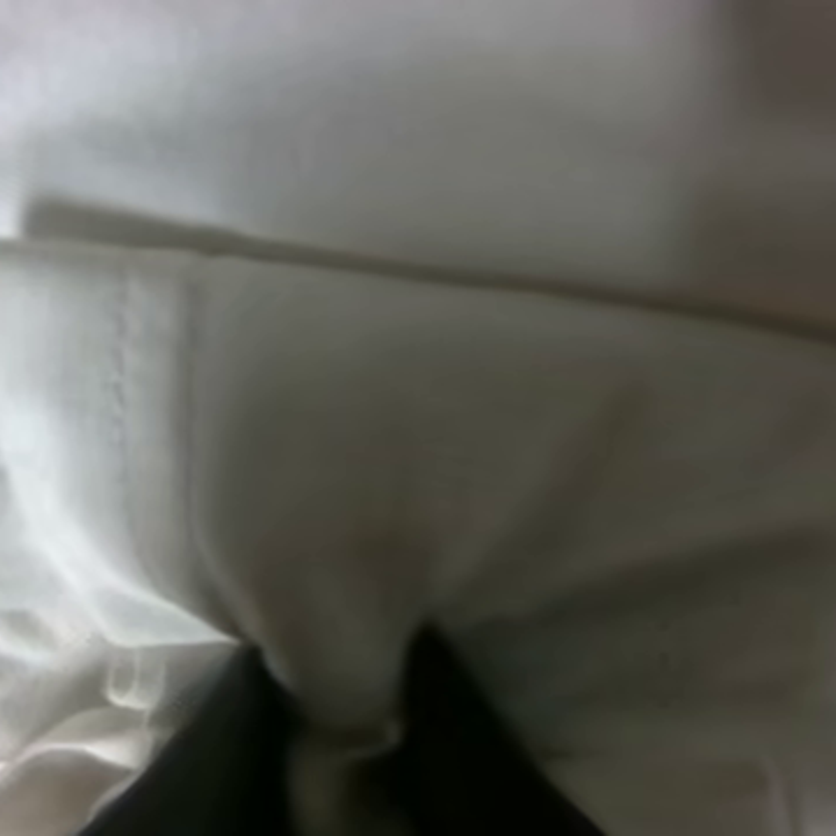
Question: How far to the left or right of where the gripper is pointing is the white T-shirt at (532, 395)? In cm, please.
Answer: 2.0 cm right.

